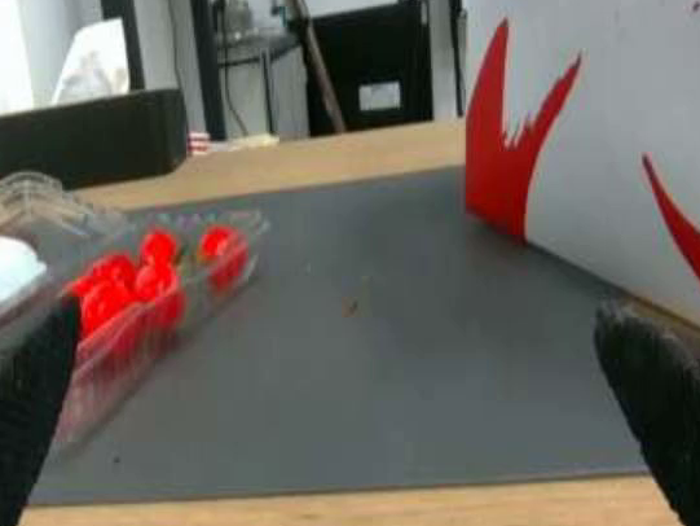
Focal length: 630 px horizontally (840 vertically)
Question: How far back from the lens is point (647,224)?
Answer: 28.4 cm

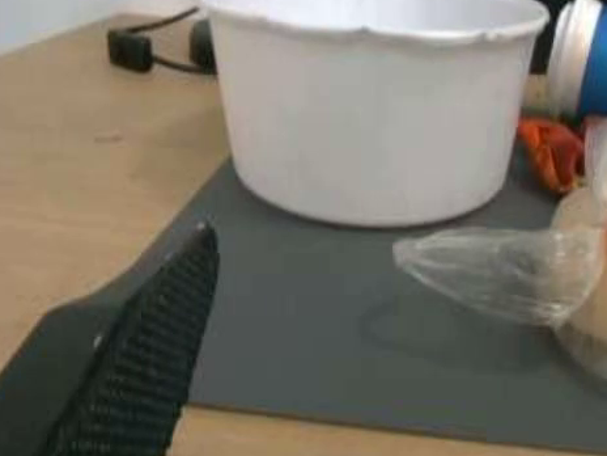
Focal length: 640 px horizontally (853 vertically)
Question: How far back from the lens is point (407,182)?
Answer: 36.2 cm

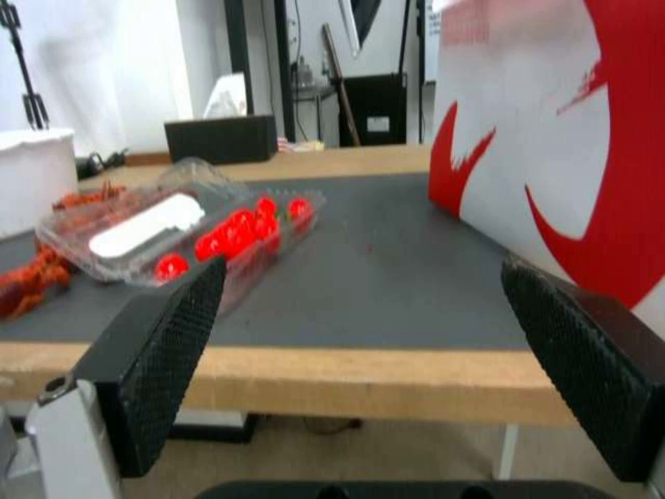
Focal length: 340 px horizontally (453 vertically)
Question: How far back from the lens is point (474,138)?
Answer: 33.1 cm

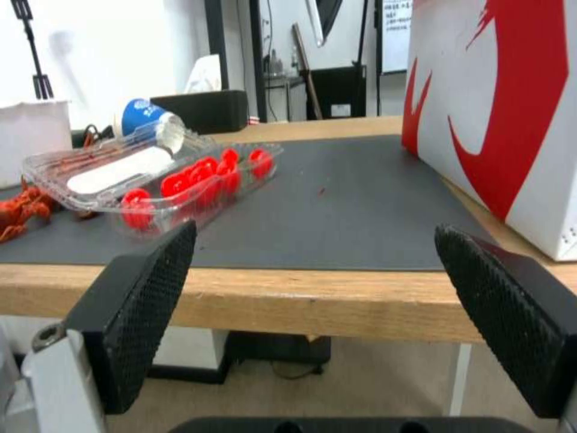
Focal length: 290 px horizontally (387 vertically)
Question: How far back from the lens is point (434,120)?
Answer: 30.2 cm

